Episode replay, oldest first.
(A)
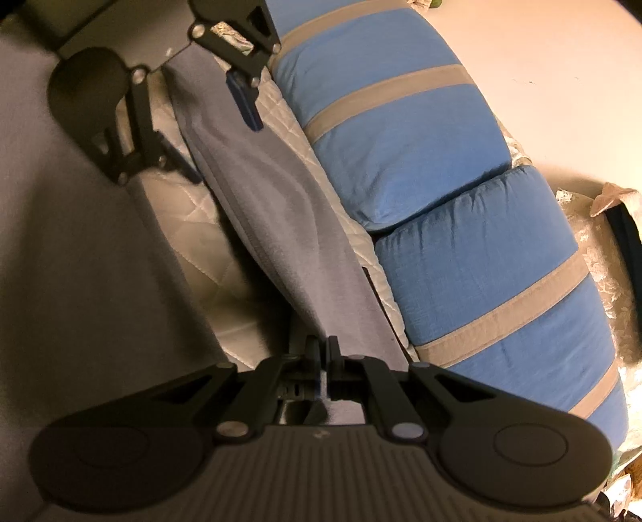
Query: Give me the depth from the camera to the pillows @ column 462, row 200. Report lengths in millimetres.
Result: approx. 388 mm
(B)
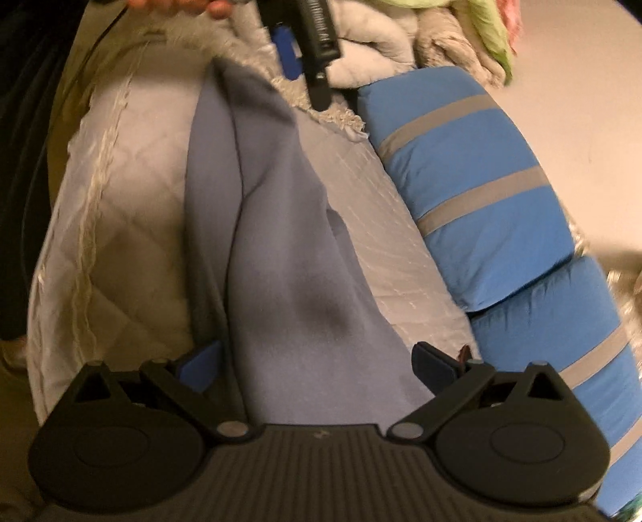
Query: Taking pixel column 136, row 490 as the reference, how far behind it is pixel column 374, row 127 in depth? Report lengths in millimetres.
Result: approx. 594 mm
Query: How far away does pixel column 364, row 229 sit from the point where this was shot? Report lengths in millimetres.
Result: approx. 398 mm
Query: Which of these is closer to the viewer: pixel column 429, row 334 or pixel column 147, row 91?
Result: pixel column 147, row 91
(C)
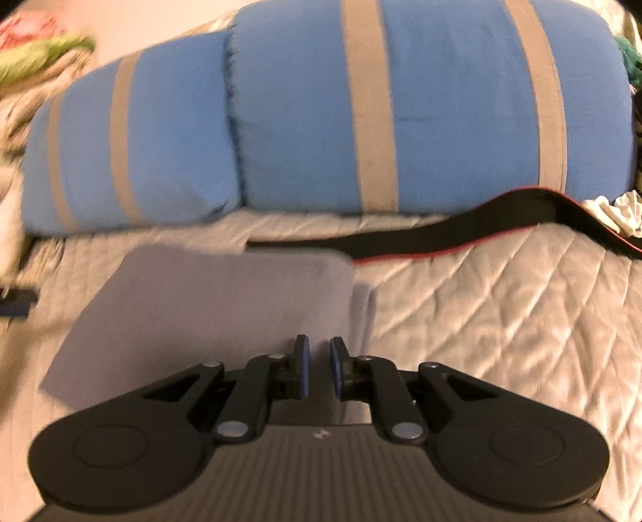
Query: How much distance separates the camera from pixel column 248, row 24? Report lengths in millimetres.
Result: approx. 284 mm
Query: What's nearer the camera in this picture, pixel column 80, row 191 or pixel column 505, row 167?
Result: pixel column 505, row 167
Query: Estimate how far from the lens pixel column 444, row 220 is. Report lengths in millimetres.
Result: approx. 294 mm
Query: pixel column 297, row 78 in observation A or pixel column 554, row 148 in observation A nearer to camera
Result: pixel column 297, row 78 in observation A
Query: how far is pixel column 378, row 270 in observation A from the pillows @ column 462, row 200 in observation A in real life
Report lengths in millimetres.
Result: approx. 161 mm
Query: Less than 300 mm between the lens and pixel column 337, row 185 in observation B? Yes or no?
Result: no
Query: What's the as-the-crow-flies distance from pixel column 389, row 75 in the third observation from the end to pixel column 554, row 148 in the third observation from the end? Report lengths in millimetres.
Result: approx. 512 mm
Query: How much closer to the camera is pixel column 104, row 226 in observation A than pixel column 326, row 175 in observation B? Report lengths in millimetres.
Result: 274 mm
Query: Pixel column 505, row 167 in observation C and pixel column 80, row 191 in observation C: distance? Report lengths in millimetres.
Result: approx. 653 mm
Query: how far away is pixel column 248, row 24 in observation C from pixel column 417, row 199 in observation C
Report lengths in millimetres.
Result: approx. 319 mm
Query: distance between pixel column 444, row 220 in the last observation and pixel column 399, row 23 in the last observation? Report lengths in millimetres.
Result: approx. 234 mm
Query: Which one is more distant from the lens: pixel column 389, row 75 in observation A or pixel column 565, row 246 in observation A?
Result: pixel column 389, row 75 in observation A
